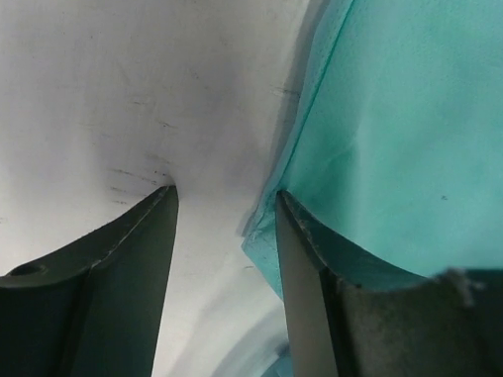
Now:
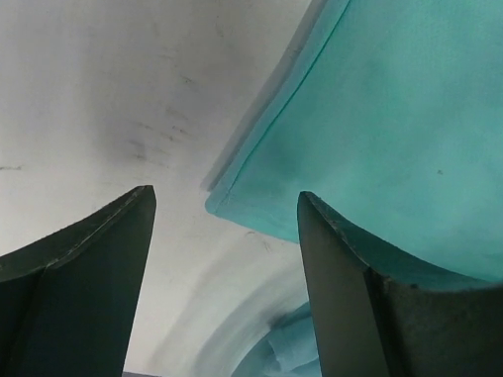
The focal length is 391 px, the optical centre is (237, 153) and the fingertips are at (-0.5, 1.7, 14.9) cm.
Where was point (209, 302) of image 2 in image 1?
[215, 332]
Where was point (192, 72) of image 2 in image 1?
[169, 116]
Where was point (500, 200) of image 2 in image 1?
out of view
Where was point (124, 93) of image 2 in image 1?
[98, 142]
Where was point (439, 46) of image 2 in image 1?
[435, 73]
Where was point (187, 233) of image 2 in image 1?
[182, 272]
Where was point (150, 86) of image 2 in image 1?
[125, 133]
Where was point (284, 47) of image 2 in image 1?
[267, 84]
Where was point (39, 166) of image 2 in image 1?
[18, 219]
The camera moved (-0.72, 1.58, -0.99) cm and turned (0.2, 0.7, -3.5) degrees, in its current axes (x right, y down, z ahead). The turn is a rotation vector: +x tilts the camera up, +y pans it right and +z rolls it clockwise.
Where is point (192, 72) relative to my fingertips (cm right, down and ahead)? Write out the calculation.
Same point in image 1: (169, 116)
Lens distortion: small
Corrected for the turn = (169, 116) rotated by (-0.2, -0.7, 3.5) degrees = (166, 113)
Parallax in y = 113 − 72 = 41 px
Pixels from centre = 113 − 153 = -40 px
Depth = (focal length × move down − pixels from centre × move ahead) / parallax = (391 × 1.58 − (-40) × (-0.99)) / 41 = (617.78 − 39.6) / 41 = 578.18 / 41 = 14.1 cm
Right of the camera = (x − centre x) × depth / focal length = (192 − 237) × 14.1 / 391 = -1.6 cm
Down from the camera = (y − centre y) × depth / focal length = (72 − 153) × 14.1 / 391 = -2.9 cm
Offset = (right, down, depth) − fingertips = (-1.6, -2.9, 14.1) − (-0.5, 1.7, 14.9) = (-1.1, -4.6, -0.8) cm
Between the fingers? no
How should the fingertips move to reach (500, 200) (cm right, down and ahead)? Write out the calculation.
Same point in image 1: out of view, so can't triangulate
Depth by eye ≈ 18.9 cm
Right of the camera ≈ 12.9 cm
Down from the camera ≈ 2.3 cm
Offset = (right, down, depth) − fingertips = (12.9, 2.3, 18.9) − (-0.5, 1.7, 14.9) = (13.4, 0.6, 4.0) cm
Between the fingers? no
